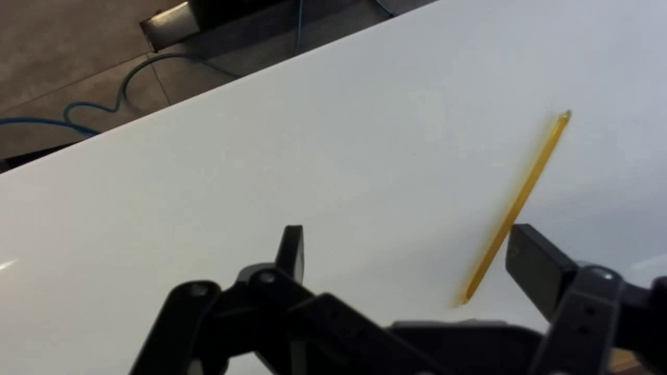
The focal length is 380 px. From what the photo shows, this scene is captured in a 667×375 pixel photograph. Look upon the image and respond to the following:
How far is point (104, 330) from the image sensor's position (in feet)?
1.032

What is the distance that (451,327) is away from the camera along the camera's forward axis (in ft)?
0.317

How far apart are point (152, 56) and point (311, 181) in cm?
107.7

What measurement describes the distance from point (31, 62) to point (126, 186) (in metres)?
1.203

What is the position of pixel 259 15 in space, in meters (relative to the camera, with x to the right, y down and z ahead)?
(-0.223, -0.507, 1.109)

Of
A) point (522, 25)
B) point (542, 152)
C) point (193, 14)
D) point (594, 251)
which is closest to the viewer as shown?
point (522, 25)

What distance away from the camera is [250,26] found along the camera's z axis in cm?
111.9

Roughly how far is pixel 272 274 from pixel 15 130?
1476 millimetres

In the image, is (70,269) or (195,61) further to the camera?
(195,61)

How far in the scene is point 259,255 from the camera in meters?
0.299

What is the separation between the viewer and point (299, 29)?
1.117 m

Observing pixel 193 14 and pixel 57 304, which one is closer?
pixel 57 304

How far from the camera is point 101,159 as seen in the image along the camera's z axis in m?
0.274

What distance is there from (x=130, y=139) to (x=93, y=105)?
111.0 centimetres

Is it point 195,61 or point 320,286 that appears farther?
point 195,61

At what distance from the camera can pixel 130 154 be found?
27.4cm

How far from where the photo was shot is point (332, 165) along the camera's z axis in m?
0.280

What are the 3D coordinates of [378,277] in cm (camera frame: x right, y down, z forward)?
(3.4, 7.0, 30.8)

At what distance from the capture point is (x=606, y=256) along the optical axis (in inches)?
12.12

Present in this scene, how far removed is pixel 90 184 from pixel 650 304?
1.051 feet

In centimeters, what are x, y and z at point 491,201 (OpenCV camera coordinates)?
(11.9, 0.9, 29.2)

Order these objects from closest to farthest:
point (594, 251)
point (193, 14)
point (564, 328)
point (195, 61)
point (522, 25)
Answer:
point (564, 328) < point (522, 25) < point (594, 251) < point (193, 14) < point (195, 61)

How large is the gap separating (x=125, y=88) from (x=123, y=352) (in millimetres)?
1057
